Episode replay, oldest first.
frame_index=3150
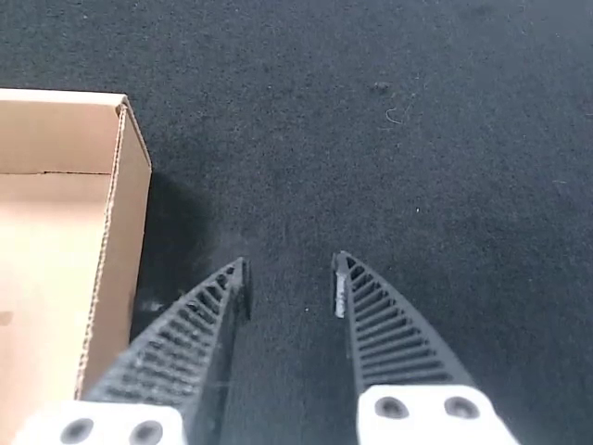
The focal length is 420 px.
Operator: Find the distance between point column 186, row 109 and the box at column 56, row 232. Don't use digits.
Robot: Ninety-two millimetres.
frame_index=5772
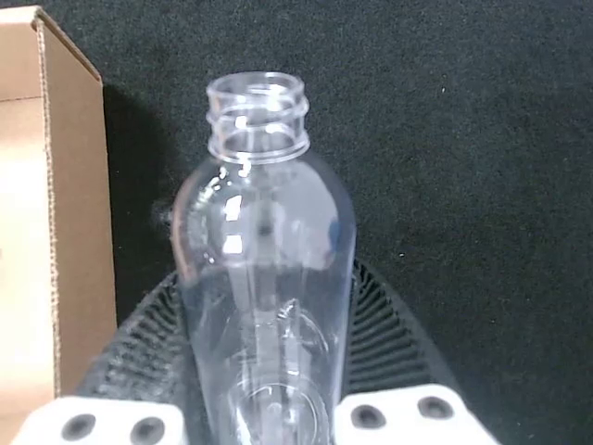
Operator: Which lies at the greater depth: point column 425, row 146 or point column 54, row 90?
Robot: Point column 425, row 146.
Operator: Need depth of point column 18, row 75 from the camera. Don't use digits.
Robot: One hundred eighty millimetres.
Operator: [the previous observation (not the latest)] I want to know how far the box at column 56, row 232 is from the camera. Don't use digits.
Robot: One hundred ninety-four millimetres.
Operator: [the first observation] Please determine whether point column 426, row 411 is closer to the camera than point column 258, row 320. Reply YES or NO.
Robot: YES.
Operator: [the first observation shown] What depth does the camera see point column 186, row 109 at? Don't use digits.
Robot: Two hundred thirty-three millimetres.
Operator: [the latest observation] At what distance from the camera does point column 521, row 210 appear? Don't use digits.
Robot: One hundred eighty-two millimetres.
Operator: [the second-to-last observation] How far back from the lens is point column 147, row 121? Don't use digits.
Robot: Two hundred twenty-eight millimetres.
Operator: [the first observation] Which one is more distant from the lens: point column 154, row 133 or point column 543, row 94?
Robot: Point column 543, row 94.
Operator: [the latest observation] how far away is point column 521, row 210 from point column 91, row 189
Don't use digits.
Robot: One hundred eighty millimetres.
